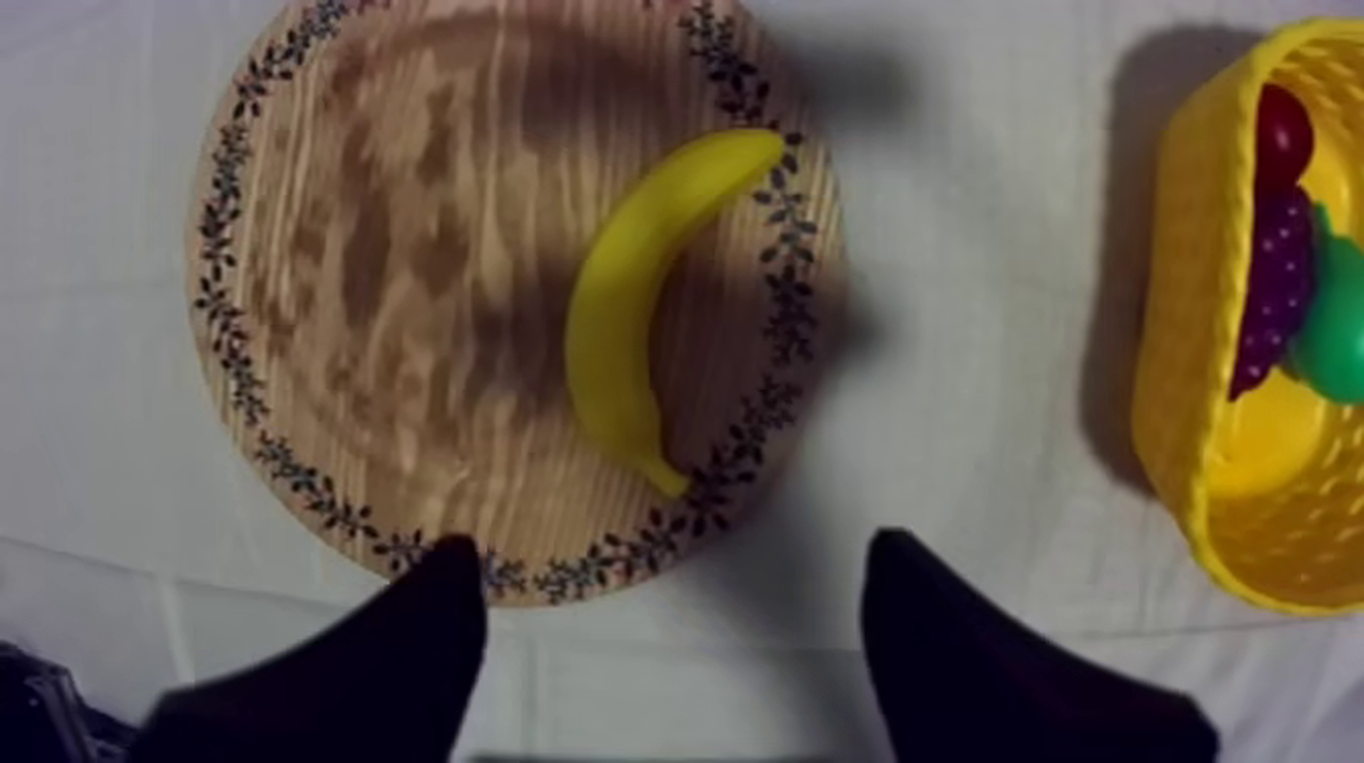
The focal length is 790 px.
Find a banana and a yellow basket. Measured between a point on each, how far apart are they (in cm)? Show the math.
Banana: pixel (717, 165), depth ≈ 27.5 cm
Yellow basket: pixel (1275, 530), depth ≈ 28.7 cm
Offset across the image ≈ 29.5 cm
Depth offset = 28.7 - 27.5 = 1.2 cm
Distance = √(offset across the image² + depth offset²) = √(29.5² + 1.2²) = 29.5 cm
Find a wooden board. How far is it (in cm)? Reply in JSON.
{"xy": [437, 130], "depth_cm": 31.2}
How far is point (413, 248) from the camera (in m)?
0.323
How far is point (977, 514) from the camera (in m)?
0.332
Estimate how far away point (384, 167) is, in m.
0.317
